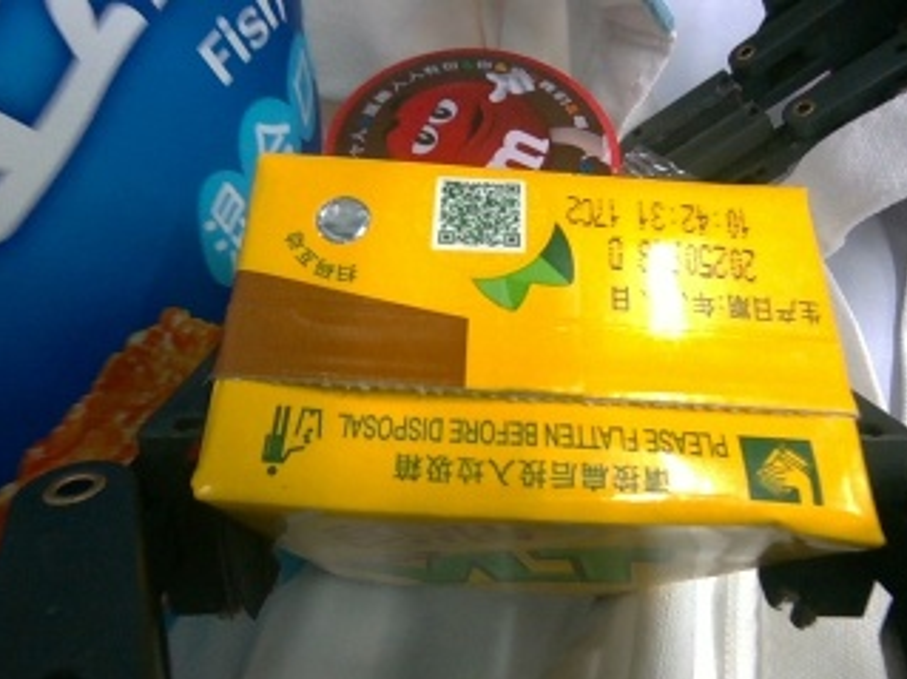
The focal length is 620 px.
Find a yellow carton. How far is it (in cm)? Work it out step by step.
Location: (533, 399)
Opposite edges: (219, 360), (852, 401)
Apparent size = √((852 - 219)² + (401 - 360)²) = 634 px
True size ≈ 7.1 cm
Distance from the camera = focal length × true size / apparent size = 620 × 7.1 / 634 = 6.9 cm
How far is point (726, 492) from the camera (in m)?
0.065
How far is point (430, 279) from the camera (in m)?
0.074
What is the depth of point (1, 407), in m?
0.068
